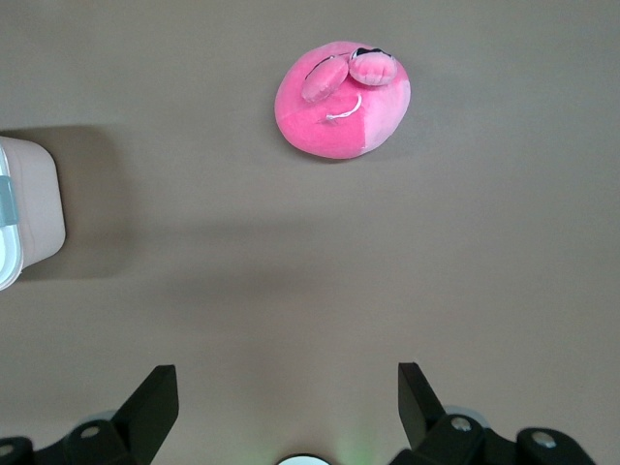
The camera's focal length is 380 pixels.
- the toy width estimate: 6.6 in.
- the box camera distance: 22.1 in.
